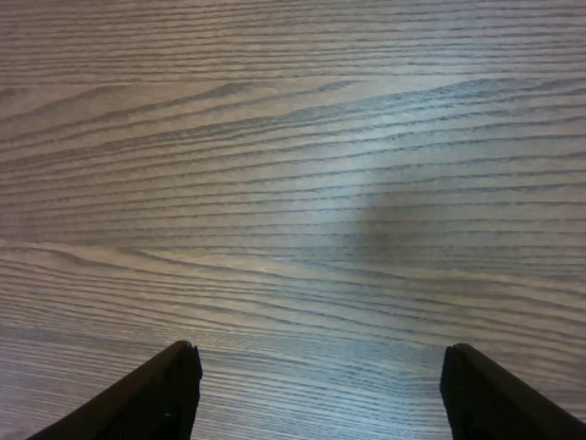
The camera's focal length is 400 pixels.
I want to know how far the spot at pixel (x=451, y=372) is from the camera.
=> 89 millimeters
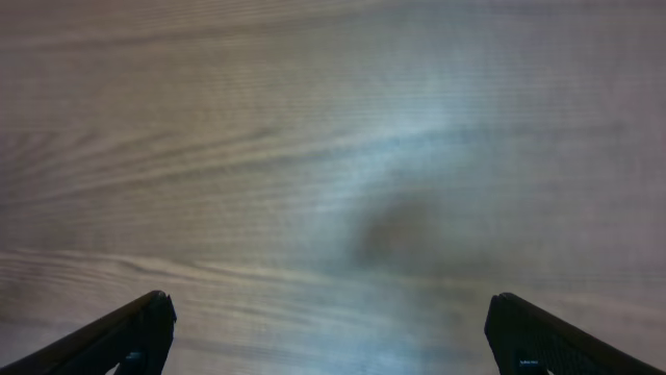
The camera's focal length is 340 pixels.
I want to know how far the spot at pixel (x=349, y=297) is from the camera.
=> 279 millimeters
